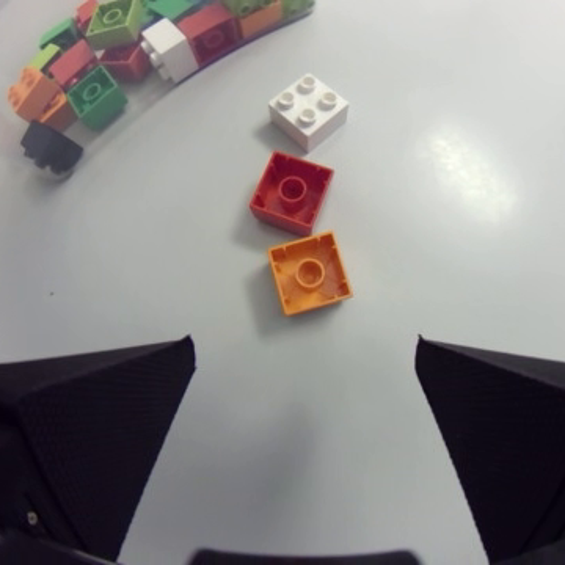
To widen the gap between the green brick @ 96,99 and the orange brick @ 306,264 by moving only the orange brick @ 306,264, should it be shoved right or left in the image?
right
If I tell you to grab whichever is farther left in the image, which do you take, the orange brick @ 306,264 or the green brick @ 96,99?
the green brick
